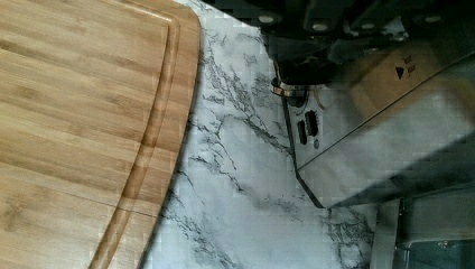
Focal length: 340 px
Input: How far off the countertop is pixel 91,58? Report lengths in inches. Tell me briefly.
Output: Pixel 91,58 is 0.7 inches above the countertop.
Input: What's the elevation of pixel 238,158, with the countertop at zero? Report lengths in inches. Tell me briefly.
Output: Pixel 238,158 is 0.0 inches above the countertop.
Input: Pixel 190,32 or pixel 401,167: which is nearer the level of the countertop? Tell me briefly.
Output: The one that's lower is pixel 190,32.
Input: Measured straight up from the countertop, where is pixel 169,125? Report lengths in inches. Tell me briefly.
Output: Relative to the countertop, the height of pixel 169,125 is 0.7 inches.
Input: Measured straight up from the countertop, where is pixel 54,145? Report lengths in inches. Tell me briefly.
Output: Pixel 54,145 is 0.7 inches above the countertop.
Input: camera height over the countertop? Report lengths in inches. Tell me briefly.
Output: The lens's height over the countertop is 9.8 inches.
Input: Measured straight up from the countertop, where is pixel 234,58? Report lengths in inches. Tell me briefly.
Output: Relative to the countertop, the height of pixel 234,58 is 0.0 inches.
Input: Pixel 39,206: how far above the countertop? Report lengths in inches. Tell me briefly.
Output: Measured up from the countertop, pixel 39,206 is at 0.7 inches.
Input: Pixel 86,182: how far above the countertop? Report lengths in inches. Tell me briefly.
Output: Pixel 86,182 is 0.7 inches above the countertop.
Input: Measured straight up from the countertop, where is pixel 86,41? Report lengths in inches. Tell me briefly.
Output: Measured up from the countertop, pixel 86,41 is at 0.7 inches.
